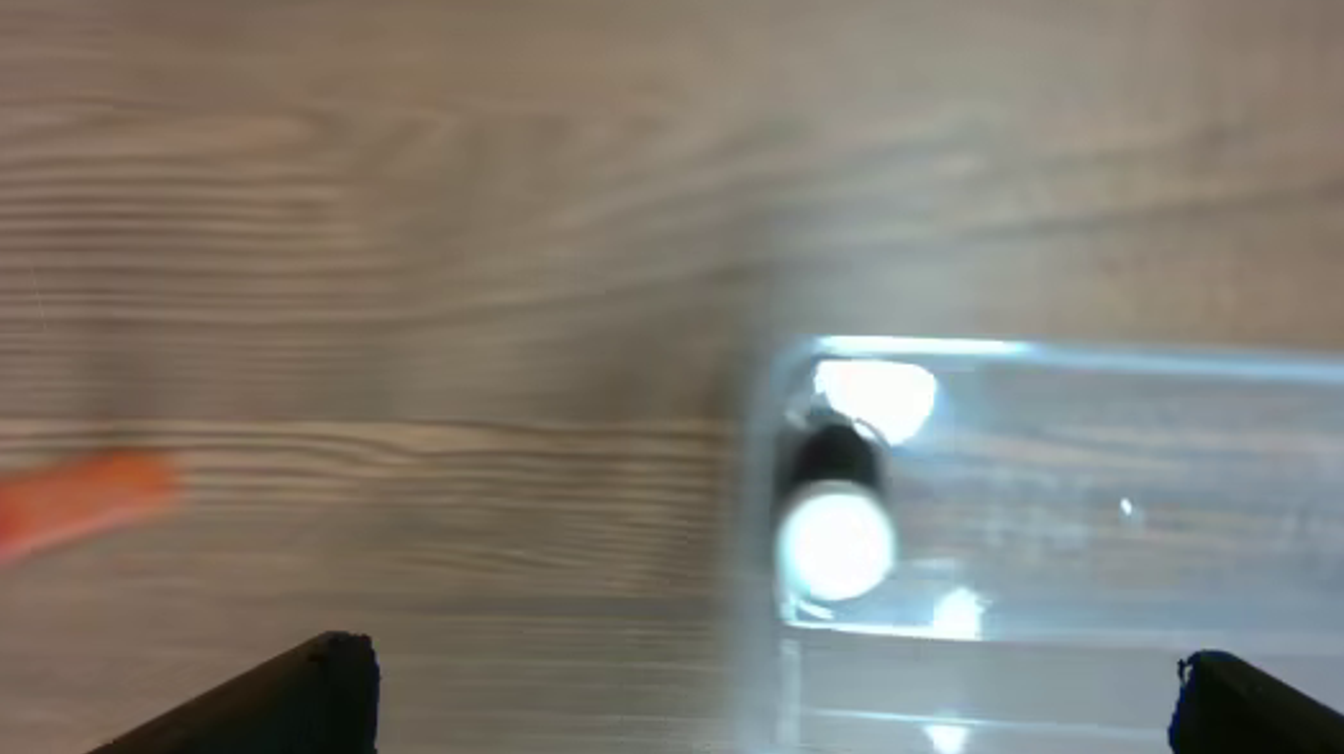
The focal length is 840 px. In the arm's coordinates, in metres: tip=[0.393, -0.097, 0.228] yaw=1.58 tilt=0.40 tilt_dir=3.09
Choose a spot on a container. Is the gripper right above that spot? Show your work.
Container: at (1045, 514)
Where the gripper would land: (757, 434)
Error right in the image ~ 0.118 m
Error up in the image ~ -0.033 m
Image right, in the arm's axes = (cos(yaw), sin(yaw)) = (cos(1.58), sin(1.58)) = (-0.009, 1.000)
Image up, in the arm's axes = (-sin(yaw), cos(yaw)) = (-1.000, -0.009)
Move = error right * image right + error up * image up = 0.118 * (-0.009, 1.000) + (-0.033) * (-1.000, -0.009) = (0.032, 0.118) m
Goal = tip + move = (0.393, -0.097) + (0.032, 0.118) = (0.425, 0.021) m
Distance to move = sqrt(0.032**2 + 0.118**2) = 0.122 m
Lined up (within 0.02 m)? 0.122 >= 0.02, so no
